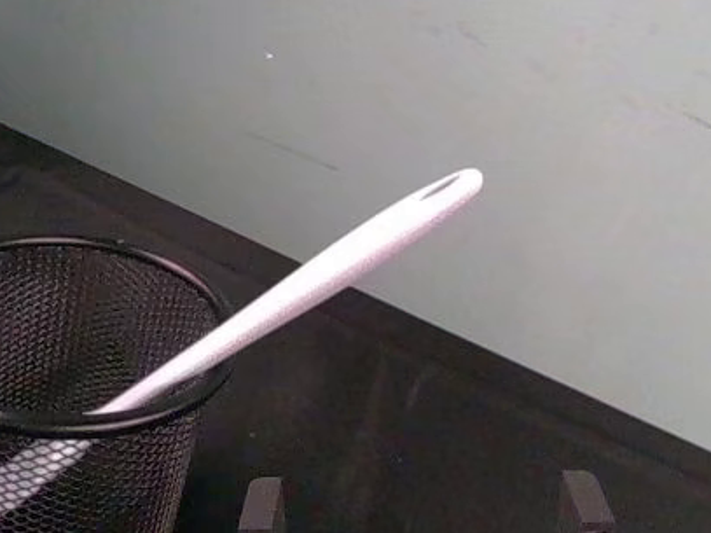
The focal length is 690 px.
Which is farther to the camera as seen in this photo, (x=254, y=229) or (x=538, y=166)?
(x=254, y=229)

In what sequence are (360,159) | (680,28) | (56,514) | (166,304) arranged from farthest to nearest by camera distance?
(360,159), (680,28), (166,304), (56,514)

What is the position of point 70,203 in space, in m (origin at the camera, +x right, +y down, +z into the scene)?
(-0.178, -0.039, 0.432)

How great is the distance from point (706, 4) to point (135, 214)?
505 millimetres

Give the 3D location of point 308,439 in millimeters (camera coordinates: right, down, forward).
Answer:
(-22, 82, 329)

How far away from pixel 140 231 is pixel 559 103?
42.0 centimetres

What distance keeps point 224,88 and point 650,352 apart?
1.781 ft

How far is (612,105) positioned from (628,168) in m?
0.06

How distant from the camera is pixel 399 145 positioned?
2.368 feet

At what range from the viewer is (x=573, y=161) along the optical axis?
0.67 metres

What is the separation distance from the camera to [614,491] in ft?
1.17

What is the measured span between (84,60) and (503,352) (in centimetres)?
59.5

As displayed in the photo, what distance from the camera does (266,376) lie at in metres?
0.36

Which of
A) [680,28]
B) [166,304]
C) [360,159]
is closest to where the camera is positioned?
[166,304]

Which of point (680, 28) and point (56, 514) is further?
point (680, 28)

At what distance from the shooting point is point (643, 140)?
639 mm

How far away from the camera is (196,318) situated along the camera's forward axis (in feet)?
0.76

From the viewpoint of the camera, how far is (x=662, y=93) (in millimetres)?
618

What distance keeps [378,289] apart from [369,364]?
0.41 meters

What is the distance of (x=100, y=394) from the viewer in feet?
0.85

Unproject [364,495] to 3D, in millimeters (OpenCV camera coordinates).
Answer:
(4, 102, 309)

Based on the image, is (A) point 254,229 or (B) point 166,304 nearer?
(B) point 166,304

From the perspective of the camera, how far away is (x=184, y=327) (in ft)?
0.77
